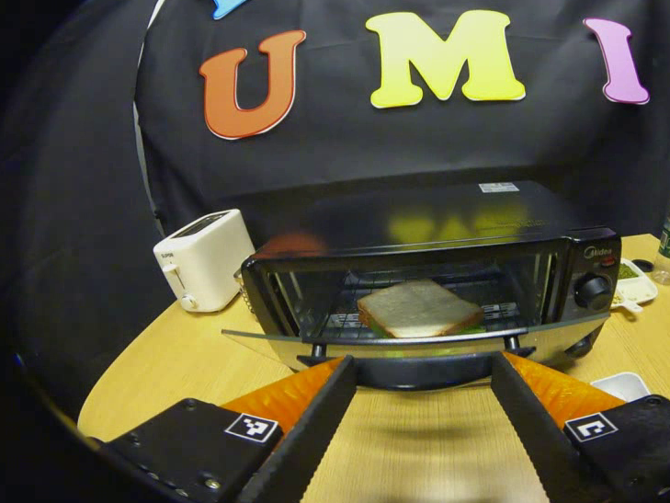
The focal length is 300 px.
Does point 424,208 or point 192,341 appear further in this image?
point 192,341

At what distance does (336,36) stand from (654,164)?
2.772 ft

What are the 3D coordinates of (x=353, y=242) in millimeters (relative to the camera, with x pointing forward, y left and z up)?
(233, -14, 8)

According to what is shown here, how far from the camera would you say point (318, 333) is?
0.32 meters

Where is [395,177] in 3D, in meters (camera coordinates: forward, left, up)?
(0.565, -0.117, 0.168)

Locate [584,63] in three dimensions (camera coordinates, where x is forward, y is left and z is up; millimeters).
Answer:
(328, -487, 471)

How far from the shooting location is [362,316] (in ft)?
1.08

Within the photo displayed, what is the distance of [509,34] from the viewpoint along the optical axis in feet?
1.22

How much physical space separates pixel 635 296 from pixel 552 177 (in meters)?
0.35

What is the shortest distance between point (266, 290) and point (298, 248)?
0.05m

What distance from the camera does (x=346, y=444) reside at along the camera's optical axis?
23.1 cm

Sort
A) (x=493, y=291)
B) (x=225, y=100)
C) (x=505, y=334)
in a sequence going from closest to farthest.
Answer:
(x=505, y=334) < (x=493, y=291) < (x=225, y=100)

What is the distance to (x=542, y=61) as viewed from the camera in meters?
0.37

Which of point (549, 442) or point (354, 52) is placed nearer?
point (549, 442)

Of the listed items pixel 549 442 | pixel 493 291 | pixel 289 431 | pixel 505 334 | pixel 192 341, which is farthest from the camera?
pixel 192 341

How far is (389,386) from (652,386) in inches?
11.47

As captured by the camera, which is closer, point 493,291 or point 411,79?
point 493,291

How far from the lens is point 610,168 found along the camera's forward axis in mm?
412

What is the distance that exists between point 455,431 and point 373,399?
0.10 metres

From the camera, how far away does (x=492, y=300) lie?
0.31 m

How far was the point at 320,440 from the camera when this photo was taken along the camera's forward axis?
0.303ft

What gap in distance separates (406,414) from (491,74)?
2.176 ft

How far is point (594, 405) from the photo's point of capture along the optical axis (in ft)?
0.19
